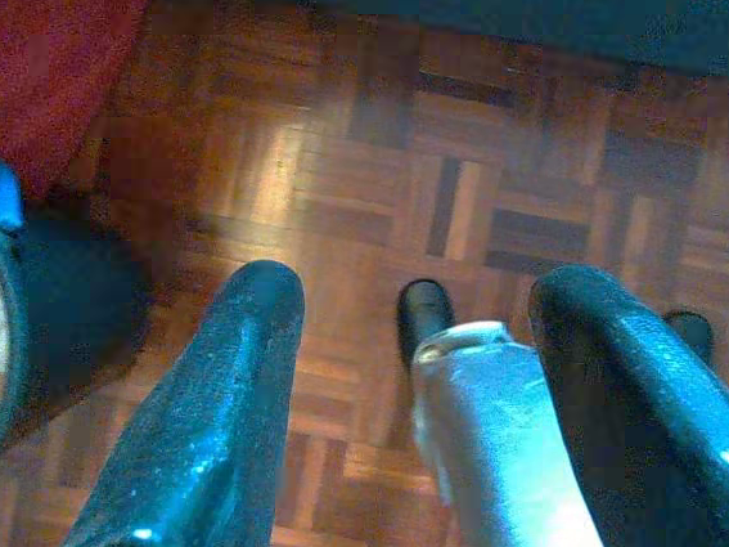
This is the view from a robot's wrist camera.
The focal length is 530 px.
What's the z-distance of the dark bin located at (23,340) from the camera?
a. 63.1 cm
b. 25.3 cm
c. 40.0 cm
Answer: c.
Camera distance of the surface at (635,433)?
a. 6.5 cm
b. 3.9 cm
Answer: a.
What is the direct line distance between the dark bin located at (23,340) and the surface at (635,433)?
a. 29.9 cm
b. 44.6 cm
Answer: b.
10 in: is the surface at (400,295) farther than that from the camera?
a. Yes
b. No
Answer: a.
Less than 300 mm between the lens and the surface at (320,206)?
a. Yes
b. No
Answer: b.
